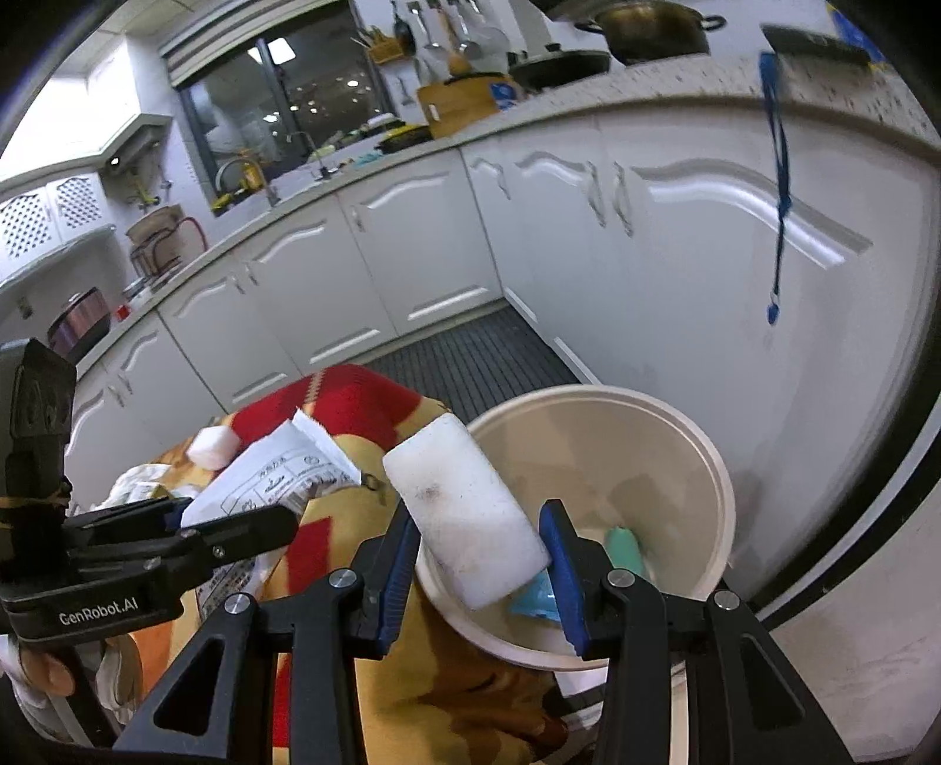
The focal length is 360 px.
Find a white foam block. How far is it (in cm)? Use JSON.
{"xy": [471, 524], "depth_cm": 9.9}
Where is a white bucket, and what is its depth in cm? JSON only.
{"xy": [619, 455], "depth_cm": 37.4}
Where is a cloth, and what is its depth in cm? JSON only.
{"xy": [439, 699], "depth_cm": 19.9}
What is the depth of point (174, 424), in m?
1.047
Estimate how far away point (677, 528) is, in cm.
32.6
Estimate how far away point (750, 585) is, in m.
0.394
